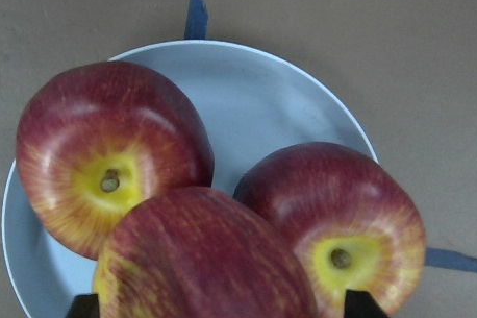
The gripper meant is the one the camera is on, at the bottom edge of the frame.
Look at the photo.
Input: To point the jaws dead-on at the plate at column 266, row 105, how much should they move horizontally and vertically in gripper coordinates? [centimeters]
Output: right: 2.6 centimeters and up: 6.6 centimeters
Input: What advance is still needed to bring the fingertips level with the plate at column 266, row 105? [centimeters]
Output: 7.5 centimeters
